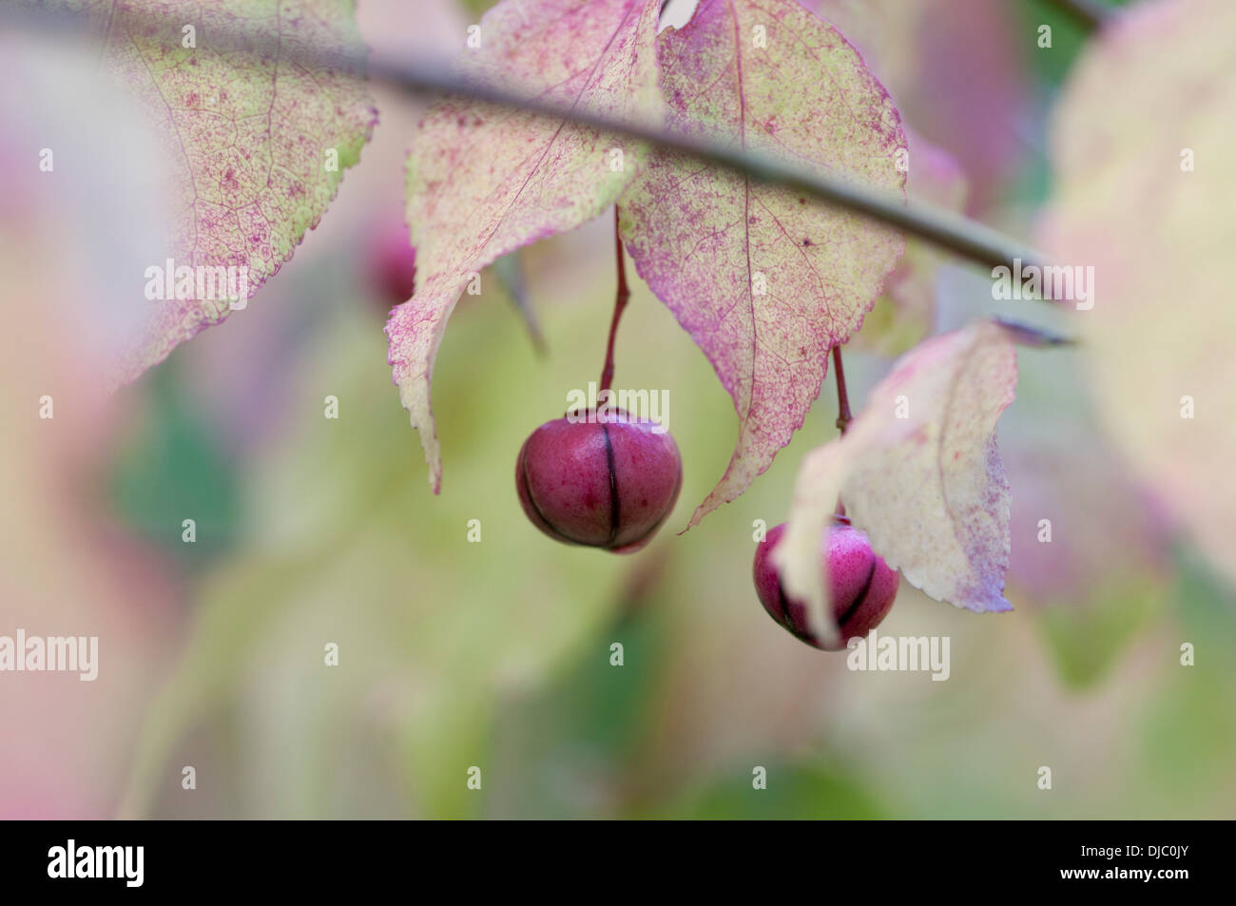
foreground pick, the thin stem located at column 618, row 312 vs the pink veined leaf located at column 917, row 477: pink veined leaf
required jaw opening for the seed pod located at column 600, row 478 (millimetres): 12
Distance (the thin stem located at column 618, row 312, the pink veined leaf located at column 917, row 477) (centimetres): 3
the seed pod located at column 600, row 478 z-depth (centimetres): 13
